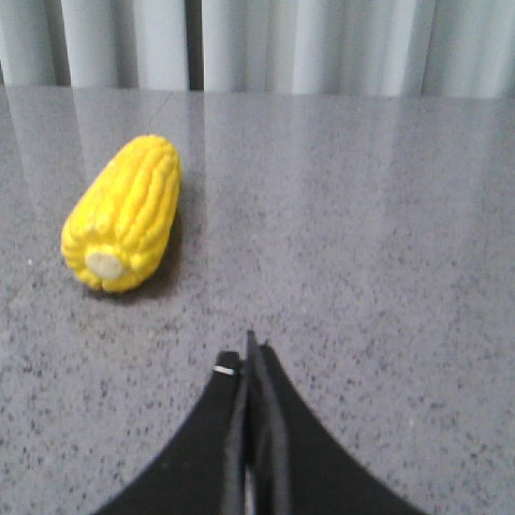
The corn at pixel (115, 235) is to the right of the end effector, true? no
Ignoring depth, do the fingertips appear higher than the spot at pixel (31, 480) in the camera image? yes
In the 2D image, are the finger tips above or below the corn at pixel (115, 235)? below
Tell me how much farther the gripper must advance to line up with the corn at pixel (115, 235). approximately 14.0 centimeters
